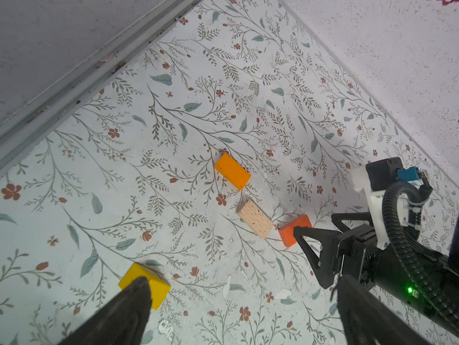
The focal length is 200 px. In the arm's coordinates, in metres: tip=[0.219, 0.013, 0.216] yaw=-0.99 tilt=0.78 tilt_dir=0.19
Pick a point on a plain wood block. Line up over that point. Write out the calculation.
Plain wood block: pixel (249, 212)
Where the gripper would land: (191, 248)
Error right in the image ~ 0.087 m
Error up in the image ~ 0.048 m
Image right, in the arm's axes = (cos(yaw), sin(yaw)) = (cos(-0.99), sin(-0.99)) = (0.549, -0.836)
Image up, in the arm's axes = (-sin(yaw), cos(yaw)) = (0.836, 0.549)
Move = error right * image right + error up * image up = 0.087 * (0.549, -0.836) + 0.048 * (0.836, 0.549) = (0.088, -0.046) m
Goal = tip + move = (0.219, 0.013) + (0.088, -0.046) = (0.307, -0.033) m
Distance to move = sqrt(0.088**2 + (-0.046)**2) = 0.099 m
Lined up before the move (within 0.02 m)? 0.099 >= 0.02, so no
